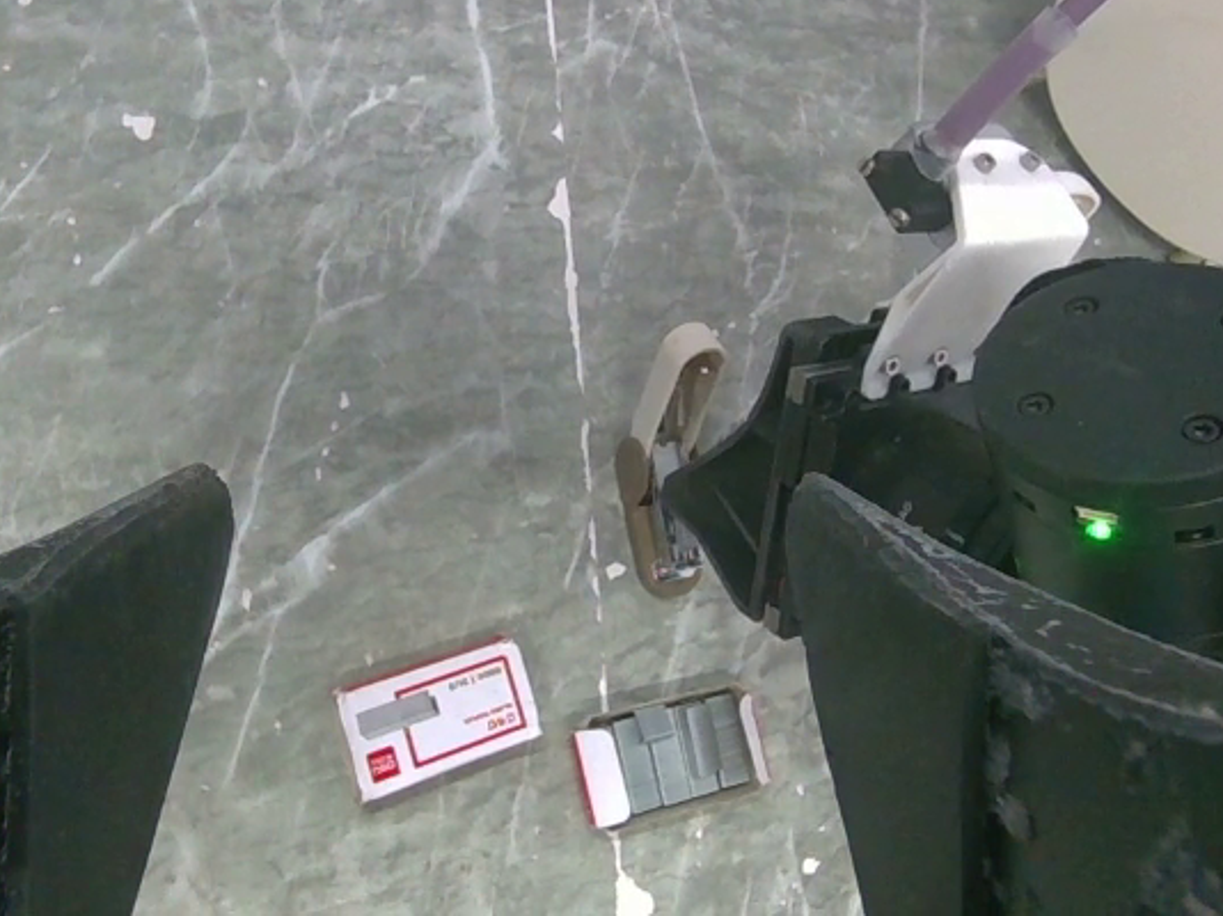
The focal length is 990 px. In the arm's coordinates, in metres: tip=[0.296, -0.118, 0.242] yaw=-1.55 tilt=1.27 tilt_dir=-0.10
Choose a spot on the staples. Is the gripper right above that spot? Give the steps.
Staples: pixel (679, 756)
Where the gripper would land: (292, 635)
Error right in the picture ≈ 0.150 m
Error up in the picture ≈ -0.040 m
Picture right, in the arm's axes = (cos(yaw), sin(yaw)) = (cos(-1.55), sin(-1.55)) = (0.021, -1.000)
Picture up, in the arm's axes = (-sin(yaw), cos(yaw)) = (1.000, 0.021)
Move = error right × picture right + error up × picture up = 0.150 × (0.021, -1.000) + (-0.040) × (1.000, 0.021) = (-0.037, -0.151) m
New position = tip + move = (0.296, -0.118) + (-0.037, -0.151) = (0.259, -0.269) m
Length of the move = √((-0.037)² + (-0.151)²) = 0.155 m
Lined up (within 0.02 m)? 0.155 ≥ 0.02, so no
